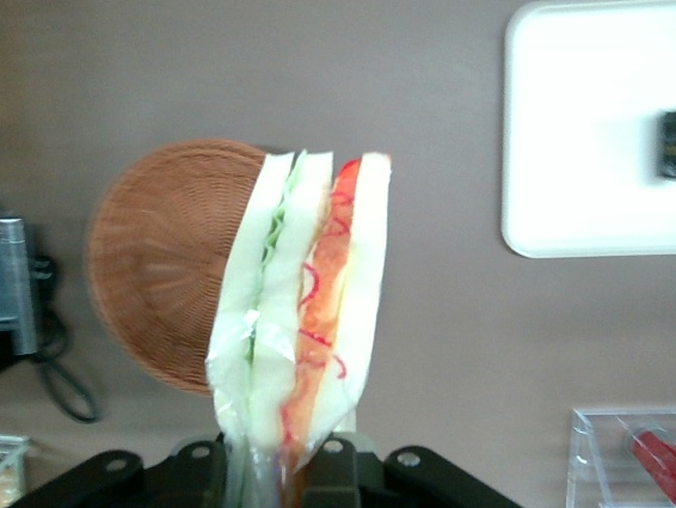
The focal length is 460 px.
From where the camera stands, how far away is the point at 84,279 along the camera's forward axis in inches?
23.03

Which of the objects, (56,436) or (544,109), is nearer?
(544,109)

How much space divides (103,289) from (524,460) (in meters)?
0.558

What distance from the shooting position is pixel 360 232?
0.154 meters

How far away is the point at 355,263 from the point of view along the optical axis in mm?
146

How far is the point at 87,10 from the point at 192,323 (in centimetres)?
37.4

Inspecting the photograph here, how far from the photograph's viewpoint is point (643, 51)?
477 mm

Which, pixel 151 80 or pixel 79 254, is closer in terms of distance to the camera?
pixel 151 80

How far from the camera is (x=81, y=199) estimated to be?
1.847ft

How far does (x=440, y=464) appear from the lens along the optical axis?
0.351 ft

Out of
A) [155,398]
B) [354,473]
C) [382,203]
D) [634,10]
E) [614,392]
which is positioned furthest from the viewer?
[155,398]

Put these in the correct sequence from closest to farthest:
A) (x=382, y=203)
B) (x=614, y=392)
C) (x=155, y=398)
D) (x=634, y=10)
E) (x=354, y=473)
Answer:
(x=354, y=473)
(x=382, y=203)
(x=634, y=10)
(x=614, y=392)
(x=155, y=398)

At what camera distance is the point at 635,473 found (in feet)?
1.893

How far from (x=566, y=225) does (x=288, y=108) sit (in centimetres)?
34.2

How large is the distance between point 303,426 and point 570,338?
1.719 ft

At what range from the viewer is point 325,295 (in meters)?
0.137

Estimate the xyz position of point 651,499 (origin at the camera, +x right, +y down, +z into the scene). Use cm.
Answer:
(40.2, 31.4, 58.3)

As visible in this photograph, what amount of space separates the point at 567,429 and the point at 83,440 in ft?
2.116

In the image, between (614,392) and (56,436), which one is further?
(56,436)

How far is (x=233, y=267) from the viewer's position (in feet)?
0.486

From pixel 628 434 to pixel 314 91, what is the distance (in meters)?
0.565

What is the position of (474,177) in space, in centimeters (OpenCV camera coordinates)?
(15.4, -8.6, 52.0)

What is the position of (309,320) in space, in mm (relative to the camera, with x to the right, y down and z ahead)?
(-8, 19, 132)
